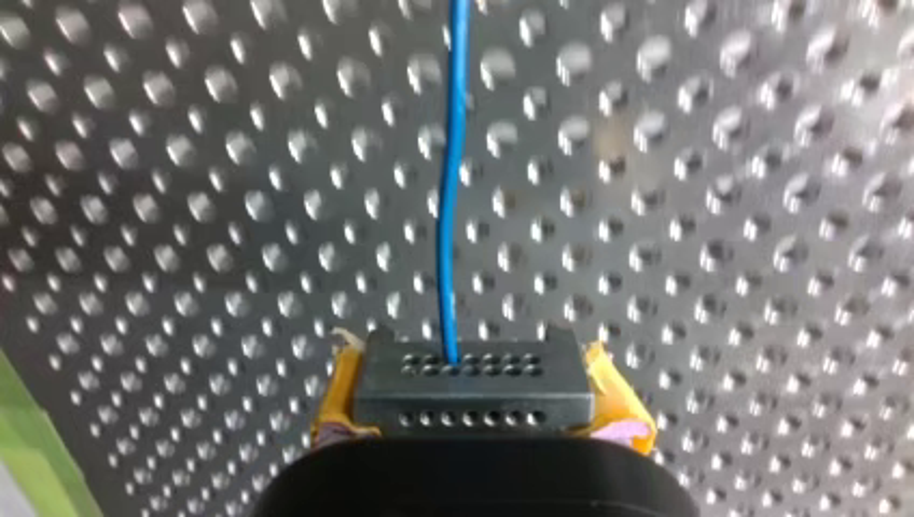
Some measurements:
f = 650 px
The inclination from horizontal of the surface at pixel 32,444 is 0 degrees.
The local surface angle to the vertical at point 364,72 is 90 degrees.
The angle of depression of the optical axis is 56 degrees.
